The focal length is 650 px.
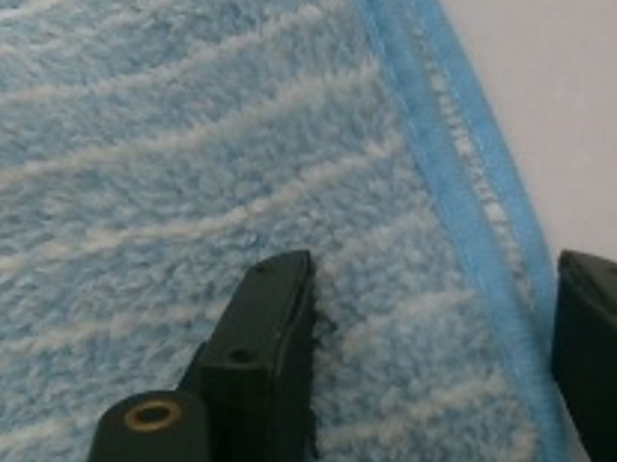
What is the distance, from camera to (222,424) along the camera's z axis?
0.225 feet

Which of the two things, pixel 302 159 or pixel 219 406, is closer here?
pixel 219 406

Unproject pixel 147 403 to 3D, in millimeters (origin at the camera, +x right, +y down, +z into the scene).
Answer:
(-16, 18, 67)

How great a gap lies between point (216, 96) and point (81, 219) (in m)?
0.026

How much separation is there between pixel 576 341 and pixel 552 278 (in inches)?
0.57

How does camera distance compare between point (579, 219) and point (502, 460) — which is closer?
point (502, 460)

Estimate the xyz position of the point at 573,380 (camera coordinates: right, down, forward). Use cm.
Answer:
(3.5, 2.0, 8.1)

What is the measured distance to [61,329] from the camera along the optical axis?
0.090 meters

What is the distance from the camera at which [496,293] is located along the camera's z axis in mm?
88

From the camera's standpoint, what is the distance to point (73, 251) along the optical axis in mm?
93

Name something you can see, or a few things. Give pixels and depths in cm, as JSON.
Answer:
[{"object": "blue striped microfibre cloth", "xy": [37, 165], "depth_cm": 9.6}]

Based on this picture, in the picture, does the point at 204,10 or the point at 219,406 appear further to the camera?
the point at 204,10

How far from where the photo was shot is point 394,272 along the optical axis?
0.089 metres

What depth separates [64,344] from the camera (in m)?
0.089

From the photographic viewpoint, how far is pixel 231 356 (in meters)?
0.071

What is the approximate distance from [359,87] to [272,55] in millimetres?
14

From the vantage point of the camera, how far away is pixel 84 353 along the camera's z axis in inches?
3.50

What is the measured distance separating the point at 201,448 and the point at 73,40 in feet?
0.234
